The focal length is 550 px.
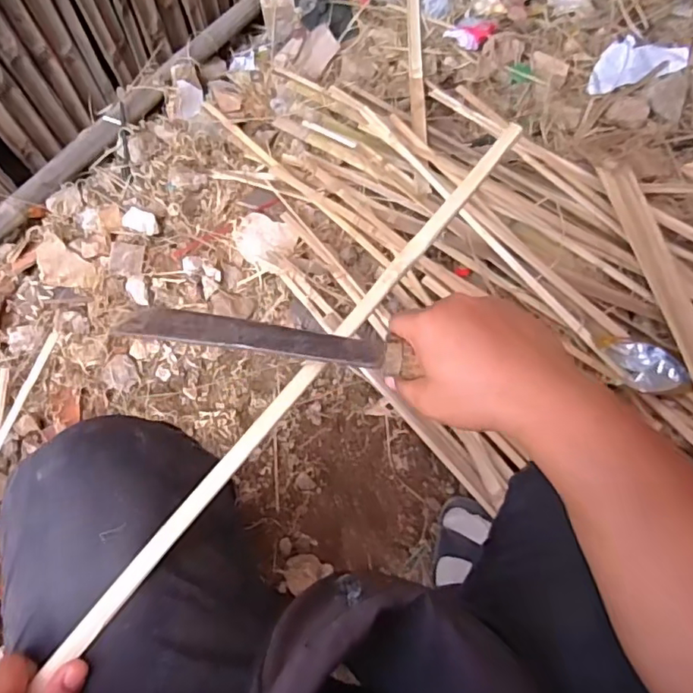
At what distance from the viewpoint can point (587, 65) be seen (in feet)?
3.483

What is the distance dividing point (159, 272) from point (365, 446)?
16.93 inches

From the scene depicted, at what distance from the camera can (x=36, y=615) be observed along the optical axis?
0.364m

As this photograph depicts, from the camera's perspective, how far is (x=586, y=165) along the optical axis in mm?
928

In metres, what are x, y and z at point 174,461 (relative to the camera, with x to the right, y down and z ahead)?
(-0.136, 0.089, 0.427)

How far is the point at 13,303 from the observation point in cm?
81.6

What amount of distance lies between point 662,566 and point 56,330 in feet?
2.636

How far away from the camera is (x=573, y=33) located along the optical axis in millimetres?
1094

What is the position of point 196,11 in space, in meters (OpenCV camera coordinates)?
(-0.292, -0.654, 1.010)

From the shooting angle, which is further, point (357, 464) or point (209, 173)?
point (209, 173)

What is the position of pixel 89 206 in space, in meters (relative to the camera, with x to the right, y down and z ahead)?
(-0.439, -0.239, 0.889)

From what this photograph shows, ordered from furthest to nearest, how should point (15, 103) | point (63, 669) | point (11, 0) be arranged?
point (15, 103) > point (11, 0) > point (63, 669)

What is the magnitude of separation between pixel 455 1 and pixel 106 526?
116.6 centimetres

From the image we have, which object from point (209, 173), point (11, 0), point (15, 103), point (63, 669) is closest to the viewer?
point (63, 669)

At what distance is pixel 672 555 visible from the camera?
313mm

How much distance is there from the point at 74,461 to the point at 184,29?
93.9 centimetres

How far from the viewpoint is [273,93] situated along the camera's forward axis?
104.7 cm

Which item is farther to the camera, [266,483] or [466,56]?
[466,56]

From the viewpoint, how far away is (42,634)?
0.361 metres

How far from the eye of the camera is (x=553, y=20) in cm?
109.7

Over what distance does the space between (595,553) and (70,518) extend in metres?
0.336

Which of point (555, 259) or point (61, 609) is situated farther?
point (555, 259)

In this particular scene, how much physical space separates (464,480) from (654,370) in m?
0.297
